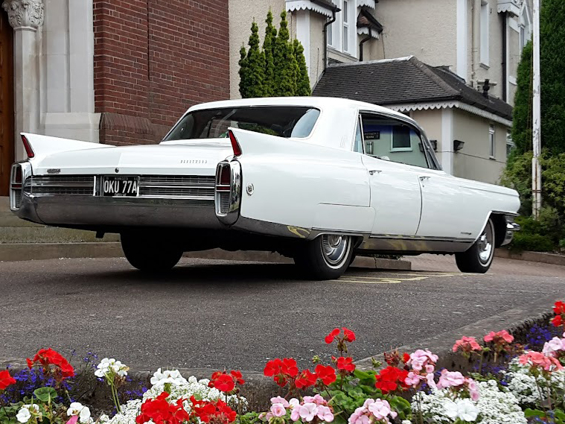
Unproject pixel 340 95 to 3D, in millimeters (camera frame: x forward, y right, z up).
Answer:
(24534, 1688, 3399)

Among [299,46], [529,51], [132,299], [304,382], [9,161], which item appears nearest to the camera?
[304,382]

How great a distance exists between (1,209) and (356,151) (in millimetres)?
5496

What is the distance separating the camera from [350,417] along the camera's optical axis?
2.12m

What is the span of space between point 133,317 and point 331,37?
70.1 feet

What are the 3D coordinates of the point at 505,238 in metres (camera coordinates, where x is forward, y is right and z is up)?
(9.48, 2.50, -0.30)

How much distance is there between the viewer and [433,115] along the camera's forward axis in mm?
25063

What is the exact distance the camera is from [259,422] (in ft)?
7.71

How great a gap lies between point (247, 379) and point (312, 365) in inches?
30.3

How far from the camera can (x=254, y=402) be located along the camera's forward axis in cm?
273

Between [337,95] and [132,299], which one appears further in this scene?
[337,95]

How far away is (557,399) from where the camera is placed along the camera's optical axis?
2.66 metres

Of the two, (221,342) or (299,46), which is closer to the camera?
(221,342)

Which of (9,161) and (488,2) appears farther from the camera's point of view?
(488,2)

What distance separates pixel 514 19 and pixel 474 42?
4.65 m

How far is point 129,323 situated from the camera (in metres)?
4.77

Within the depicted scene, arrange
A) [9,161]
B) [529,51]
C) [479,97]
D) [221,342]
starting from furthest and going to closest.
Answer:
[479,97], [529,51], [9,161], [221,342]

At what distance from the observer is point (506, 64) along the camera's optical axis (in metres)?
31.6

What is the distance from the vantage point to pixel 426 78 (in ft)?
83.7

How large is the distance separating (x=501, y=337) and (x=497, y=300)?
2.84 metres

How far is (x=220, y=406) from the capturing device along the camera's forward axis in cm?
211

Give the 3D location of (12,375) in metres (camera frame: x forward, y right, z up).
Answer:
(2.83, -0.91, -0.55)

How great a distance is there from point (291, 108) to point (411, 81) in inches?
743
